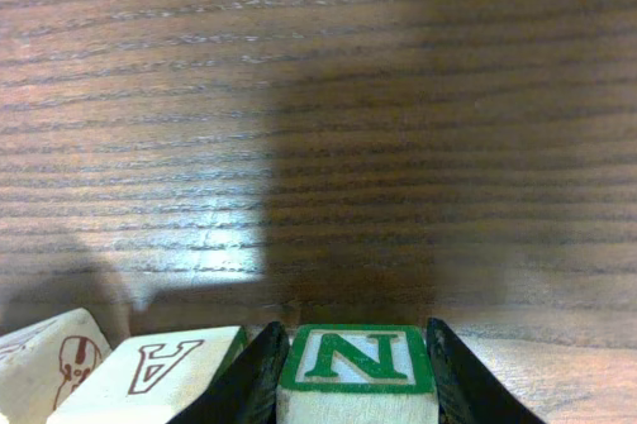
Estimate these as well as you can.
In 3D, how far are the fingertips from the white block located at (12, 382)? Tell me briefly.
Straight-line range from the fingertips to the white block located at (12, 382): 0.069 m.
